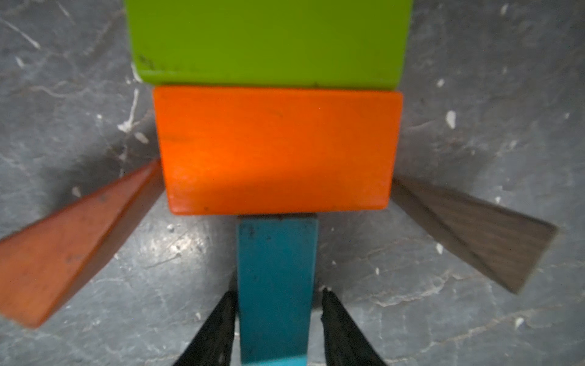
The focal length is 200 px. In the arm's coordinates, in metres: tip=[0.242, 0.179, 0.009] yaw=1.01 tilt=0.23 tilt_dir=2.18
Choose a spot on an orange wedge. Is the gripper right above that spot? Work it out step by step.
Orange wedge: pixel (63, 253)
Going straight down, the gripper lands at: (283, 300)
Gap right in the picture ≈ -0.061 m
Gap up in the picture ≈ 0.042 m
Picture right, in the arm's axes = (cos(yaw), sin(yaw)) = (cos(1.01), sin(1.01)) = (0.532, 0.847)
Picture up, in the arm's axes = (-sin(yaw), cos(yaw)) = (-0.847, 0.532)
Move = gap right · picture right + gap up · picture up = -0.061 · (0.532, 0.847) + 0.042 · (-0.847, 0.532) = (-0.068, -0.029) m
Target = tip + move = (0.242, 0.179) + (-0.068, -0.029) = (0.174, 0.150) m
Distance to move = √((-0.068)² + (-0.029)²) = 0.074 m
Lined up (within 0.02 m)? 0.074 ≥ 0.02, so no
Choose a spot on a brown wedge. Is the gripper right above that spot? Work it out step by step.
Brown wedge: pixel (481, 231)
Going straight down, the gripper lands at: (283, 300)
Gap right in the picture ≈ 0.061 m
Gap up in the picture ≈ 0.043 m
Picture right, in the arm's axes = (cos(yaw), sin(yaw)) = (cos(1.01), sin(1.01)) = (0.532, 0.847)
Picture up, in the arm's axes = (-sin(yaw), cos(yaw)) = (-0.847, 0.532)
Move = gap right · picture right + gap up · picture up = 0.061 · (0.532, 0.847) + 0.043 · (-0.847, 0.532) = (-0.004, 0.075) m
Target = tip + move = (0.242, 0.179) + (-0.004, 0.075) = (0.238, 0.254) m
Distance to move = √((-0.004)² + 0.075²) = 0.075 m
Lined up (within 0.02 m)? 0.075 ≥ 0.02, so no
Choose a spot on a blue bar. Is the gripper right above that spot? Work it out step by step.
Blue bar: pixel (275, 269)
Going straight down, the gripper lands at: (283, 300)
Gap right in the picture ≈ -0.004 m
Gap up in the picture ≈ 0.026 m
Picture right, in the arm's axes = (cos(yaw), sin(yaw)) = (cos(1.01), sin(1.01)) = (0.532, 0.847)
Picture up, in the arm's axes = (-sin(yaw), cos(yaw)) = (-0.847, 0.532)
Move = gap right · picture right + gap up · picture up = -0.004 · (0.532, 0.847) + 0.026 · (-0.847, 0.532) = (-0.024, 0.010) m
Target = tip + move = (0.242, 0.179) + (-0.024, 0.010) = (0.218, 0.189) m
Distance to move = √((-0.024)² + 0.010²) = 0.026 m
Lined up (within 0.02 m)? 0.026 ≥ 0.02, so no
